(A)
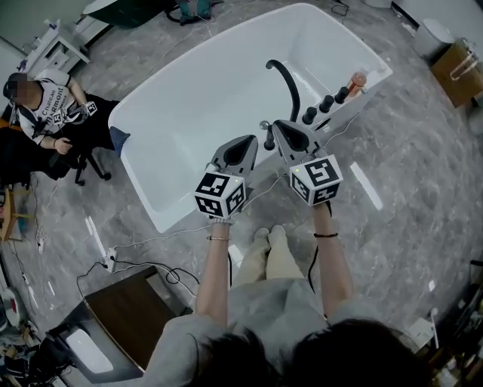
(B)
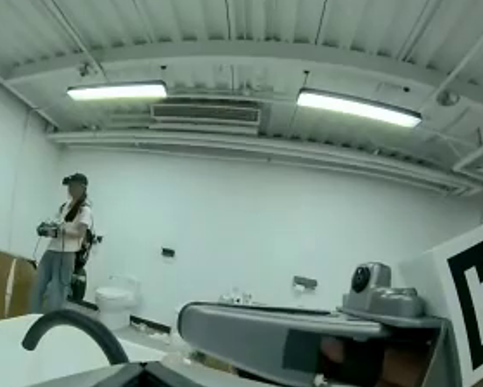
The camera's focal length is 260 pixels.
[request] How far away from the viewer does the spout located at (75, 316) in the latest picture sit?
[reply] 26 centimetres.
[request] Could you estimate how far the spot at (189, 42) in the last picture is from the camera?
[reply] 235 centimetres.
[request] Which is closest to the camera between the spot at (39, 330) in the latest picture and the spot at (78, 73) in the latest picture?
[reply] The spot at (39, 330) in the latest picture.
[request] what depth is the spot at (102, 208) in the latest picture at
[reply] 352 centimetres.
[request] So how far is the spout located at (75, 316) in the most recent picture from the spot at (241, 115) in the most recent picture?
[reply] 309 centimetres.
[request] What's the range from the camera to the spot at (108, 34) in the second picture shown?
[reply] 221 centimetres.
